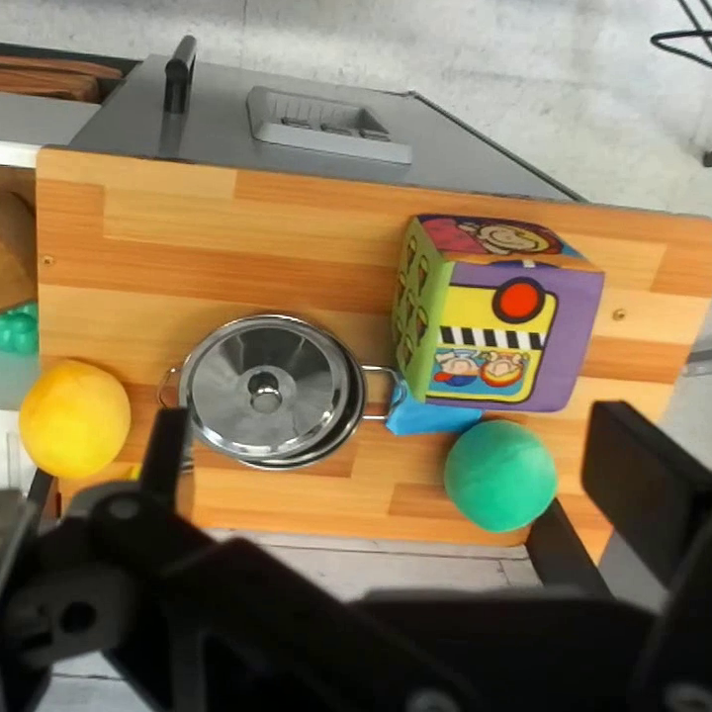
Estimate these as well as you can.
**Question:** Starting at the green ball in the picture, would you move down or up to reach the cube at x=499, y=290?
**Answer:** up

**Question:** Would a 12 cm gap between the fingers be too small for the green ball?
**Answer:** No.

